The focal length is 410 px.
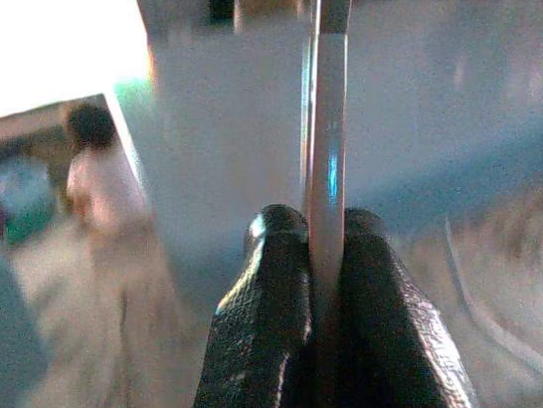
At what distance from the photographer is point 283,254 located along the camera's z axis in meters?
0.071

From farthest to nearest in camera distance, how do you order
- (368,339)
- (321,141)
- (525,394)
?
(525,394) > (321,141) > (368,339)

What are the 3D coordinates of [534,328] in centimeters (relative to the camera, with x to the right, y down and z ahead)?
(60.2, 28.6, 89.3)

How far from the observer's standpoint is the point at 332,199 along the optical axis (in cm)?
7.4

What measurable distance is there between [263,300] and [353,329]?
1.5 centimetres

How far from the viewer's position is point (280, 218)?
8.3 centimetres

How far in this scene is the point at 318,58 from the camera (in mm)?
84

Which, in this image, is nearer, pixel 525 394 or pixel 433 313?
pixel 433 313

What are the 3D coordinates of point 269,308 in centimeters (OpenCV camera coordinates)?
(0.0, 1.6, 6.1)

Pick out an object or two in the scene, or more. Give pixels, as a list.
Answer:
- hanger (329, 94)

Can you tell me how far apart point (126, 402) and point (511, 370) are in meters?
0.857

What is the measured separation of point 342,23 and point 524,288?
3.689 ft

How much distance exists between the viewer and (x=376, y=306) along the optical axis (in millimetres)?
61

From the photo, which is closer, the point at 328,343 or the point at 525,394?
the point at 328,343

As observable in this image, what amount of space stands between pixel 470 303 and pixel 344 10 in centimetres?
105.7

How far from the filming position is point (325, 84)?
0.083 meters

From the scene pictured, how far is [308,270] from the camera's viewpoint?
0.071 m

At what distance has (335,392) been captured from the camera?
0.066m
